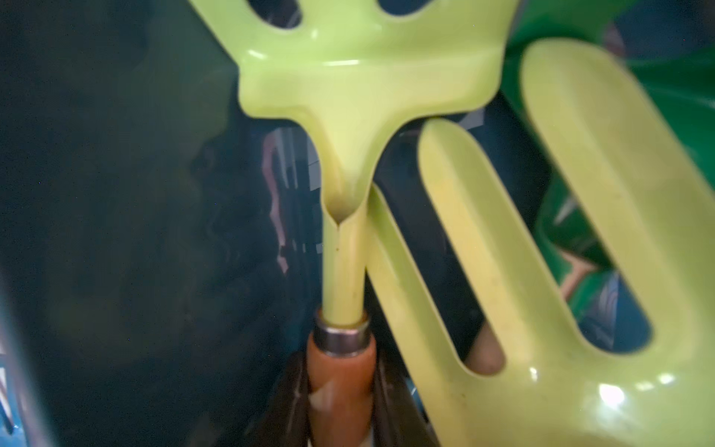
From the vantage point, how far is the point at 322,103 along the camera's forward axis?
2.68 inches

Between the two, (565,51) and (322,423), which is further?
(322,423)

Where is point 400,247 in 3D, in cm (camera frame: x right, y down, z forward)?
(1.5, 0.6, 7.0)

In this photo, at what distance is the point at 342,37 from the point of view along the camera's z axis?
0.204 feet

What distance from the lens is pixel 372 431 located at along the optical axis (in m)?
0.078

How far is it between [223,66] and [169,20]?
1.3 centimetres

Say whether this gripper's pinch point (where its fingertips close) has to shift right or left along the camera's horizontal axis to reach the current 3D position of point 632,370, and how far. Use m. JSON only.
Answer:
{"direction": "right", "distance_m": 0.062}

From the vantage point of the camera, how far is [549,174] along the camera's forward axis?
71 millimetres

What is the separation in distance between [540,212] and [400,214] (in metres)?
0.038

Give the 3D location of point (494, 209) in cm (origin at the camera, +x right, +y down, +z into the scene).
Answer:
(3.6, -0.3, 6.1)

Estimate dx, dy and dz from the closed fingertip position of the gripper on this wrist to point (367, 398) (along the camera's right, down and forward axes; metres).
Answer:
(0.006, -0.002, -0.020)

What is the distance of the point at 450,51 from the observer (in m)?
0.061

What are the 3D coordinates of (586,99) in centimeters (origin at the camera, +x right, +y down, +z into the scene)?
(5.1, -2.4, 5.3)

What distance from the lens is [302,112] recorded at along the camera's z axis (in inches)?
2.70

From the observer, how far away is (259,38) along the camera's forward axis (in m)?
0.064

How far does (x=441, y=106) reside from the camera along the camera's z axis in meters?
0.064

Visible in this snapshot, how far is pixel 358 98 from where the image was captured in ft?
0.219

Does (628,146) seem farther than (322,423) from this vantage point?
No

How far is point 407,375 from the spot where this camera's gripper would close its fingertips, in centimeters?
2.4

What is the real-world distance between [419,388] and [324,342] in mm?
29

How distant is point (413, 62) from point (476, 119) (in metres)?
0.022

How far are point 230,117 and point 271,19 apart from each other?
0.025 meters

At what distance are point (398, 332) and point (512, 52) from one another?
7.3cm
